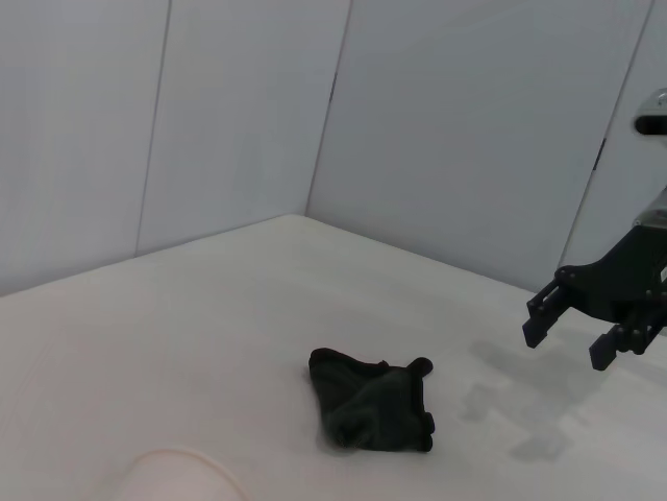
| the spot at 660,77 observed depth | 79.9 centimetres |
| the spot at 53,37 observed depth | 50.5 centimetres |
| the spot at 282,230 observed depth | 90.9 centimetres |
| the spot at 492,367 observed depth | 62.4 centimetres |
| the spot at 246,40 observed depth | 73.5 centimetres |
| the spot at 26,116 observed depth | 50.7 centimetres |
